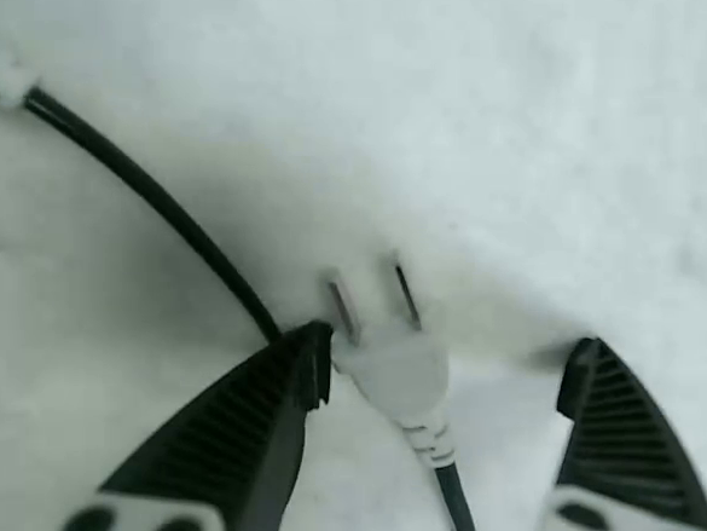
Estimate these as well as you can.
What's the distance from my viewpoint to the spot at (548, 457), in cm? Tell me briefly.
It's roughly 14.2cm from the lens.

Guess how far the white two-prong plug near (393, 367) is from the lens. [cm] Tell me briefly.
The depth is 12.5cm.

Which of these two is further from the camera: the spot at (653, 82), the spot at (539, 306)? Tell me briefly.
The spot at (539, 306) is more distant.

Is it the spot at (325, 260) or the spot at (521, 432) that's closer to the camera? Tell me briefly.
It looks like the spot at (325, 260) is nearer.

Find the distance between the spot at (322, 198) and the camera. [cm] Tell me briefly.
11.0cm.

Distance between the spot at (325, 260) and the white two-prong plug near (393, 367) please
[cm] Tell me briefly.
My estimate is 3.0cm.

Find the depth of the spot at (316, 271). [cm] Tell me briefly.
Around 11.8cm.

